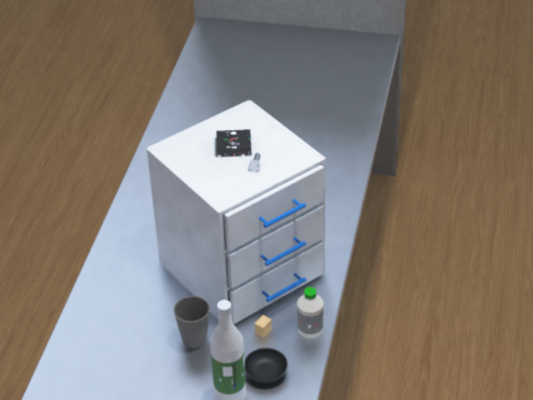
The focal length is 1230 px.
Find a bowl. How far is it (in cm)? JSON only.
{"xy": [266, 365], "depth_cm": 299.7}
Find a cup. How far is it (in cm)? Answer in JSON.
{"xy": [192, 320], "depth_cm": 307.7}
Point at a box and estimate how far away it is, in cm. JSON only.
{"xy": [233, 142], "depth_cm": 300.1}
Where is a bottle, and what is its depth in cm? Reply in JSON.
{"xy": [310, 314], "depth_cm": 301.0}
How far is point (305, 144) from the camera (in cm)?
303.4
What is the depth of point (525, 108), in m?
4.78
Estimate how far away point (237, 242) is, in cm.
293.0
